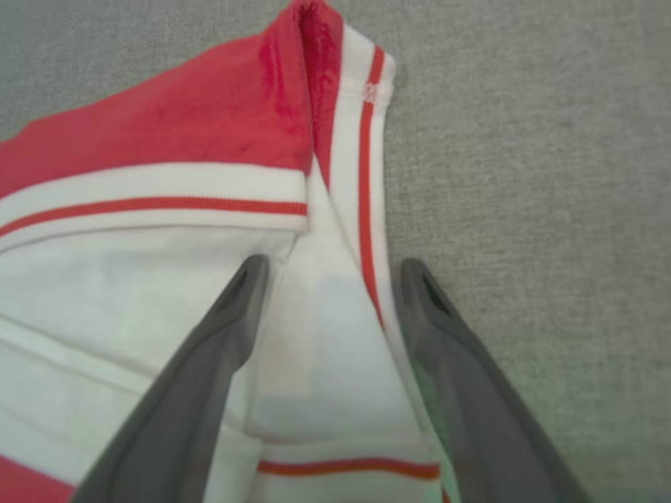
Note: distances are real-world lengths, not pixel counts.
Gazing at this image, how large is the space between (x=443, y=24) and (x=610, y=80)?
0.053 metres

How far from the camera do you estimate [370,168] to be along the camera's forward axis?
103 millimetres

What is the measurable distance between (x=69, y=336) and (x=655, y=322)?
0.569ft

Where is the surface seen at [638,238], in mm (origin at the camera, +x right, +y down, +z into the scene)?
(82, -3, 89)

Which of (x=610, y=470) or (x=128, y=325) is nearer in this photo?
(x=610, y=470)

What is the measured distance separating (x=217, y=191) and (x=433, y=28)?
87 millimetres

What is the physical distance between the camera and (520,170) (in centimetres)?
9.7

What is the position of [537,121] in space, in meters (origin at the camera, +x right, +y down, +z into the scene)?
(0.059, -0.038, 0.098)

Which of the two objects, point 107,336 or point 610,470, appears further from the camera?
point 107,336

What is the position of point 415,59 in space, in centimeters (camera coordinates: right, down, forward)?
(2.6, -6.2, 10.8)

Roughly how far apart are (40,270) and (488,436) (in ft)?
0.453

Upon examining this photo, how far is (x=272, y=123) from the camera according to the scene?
10.5 centimetres

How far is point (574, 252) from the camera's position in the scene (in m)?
0.092

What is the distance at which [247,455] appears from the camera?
0.094 metres

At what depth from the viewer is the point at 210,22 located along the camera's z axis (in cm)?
12.7

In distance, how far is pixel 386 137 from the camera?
0.105 metres

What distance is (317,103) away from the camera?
10.5 cm

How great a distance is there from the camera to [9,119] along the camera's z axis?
139 millimetres
